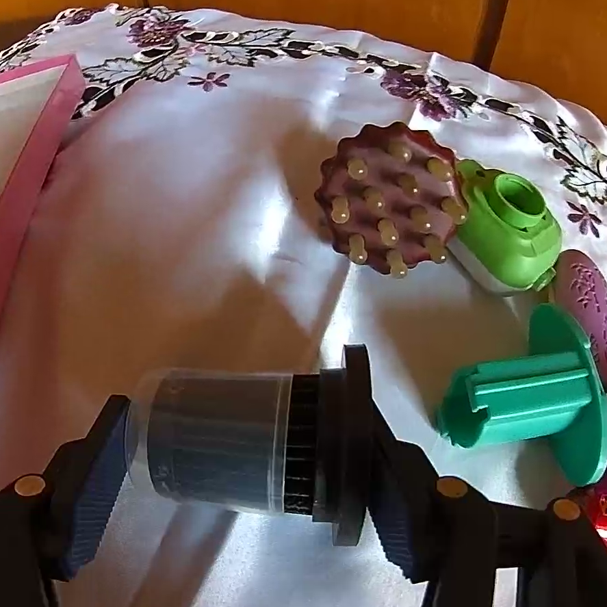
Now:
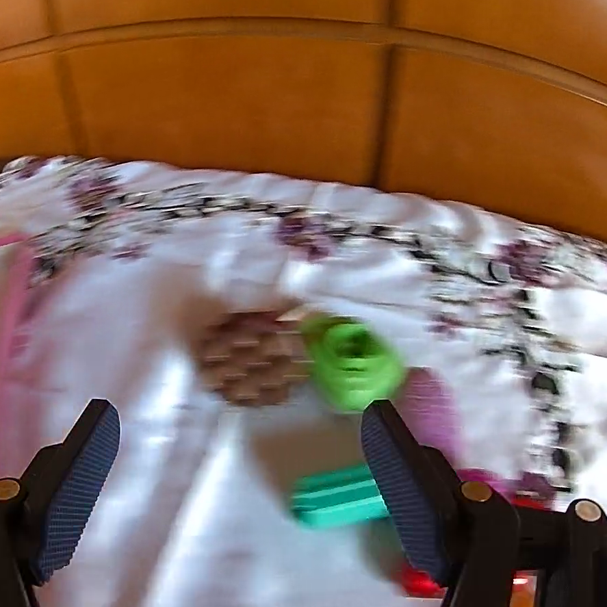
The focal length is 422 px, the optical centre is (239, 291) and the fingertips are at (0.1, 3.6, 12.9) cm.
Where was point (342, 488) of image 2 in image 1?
[530, 383]
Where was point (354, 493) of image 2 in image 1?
[539, 392]
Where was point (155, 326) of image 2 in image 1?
[243, 157]
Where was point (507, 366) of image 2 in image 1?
out of view
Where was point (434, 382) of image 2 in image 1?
[594, 270]
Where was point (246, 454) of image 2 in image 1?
[370, 329]
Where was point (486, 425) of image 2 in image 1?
out of view
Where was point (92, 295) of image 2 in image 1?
[158, 121]
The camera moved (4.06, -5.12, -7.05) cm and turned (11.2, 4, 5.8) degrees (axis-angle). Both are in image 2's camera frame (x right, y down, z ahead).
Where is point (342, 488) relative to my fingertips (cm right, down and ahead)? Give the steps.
Same point in image 1: (530, 383)
Lens distortion: too large to triangulate
Depth by eye: about 18.0 cm
Right of the camera: about 4.9 cm
Down from the camera: about 9.4 cm
Offset = (right, down, depth) - fingertips = (4.9, 9.4, 18.0) - (0.1, 3.6, 12.9) = (4.8, 5.8, 5.1) cm
Between the fingers? no
